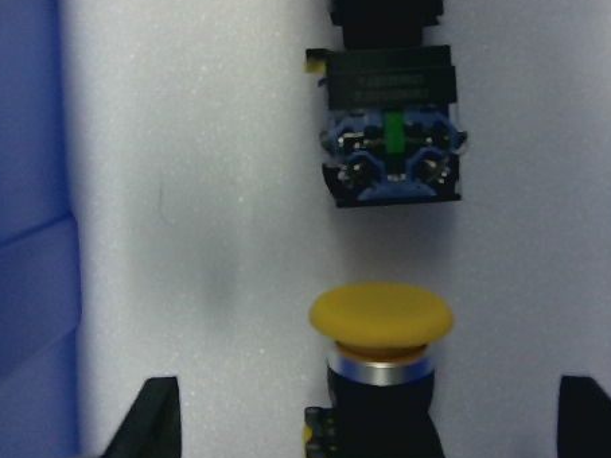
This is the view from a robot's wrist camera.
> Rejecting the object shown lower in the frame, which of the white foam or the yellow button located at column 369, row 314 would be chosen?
the white foam
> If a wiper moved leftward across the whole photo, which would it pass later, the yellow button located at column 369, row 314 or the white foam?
the white foam
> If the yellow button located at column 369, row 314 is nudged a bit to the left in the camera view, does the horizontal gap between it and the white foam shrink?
yes
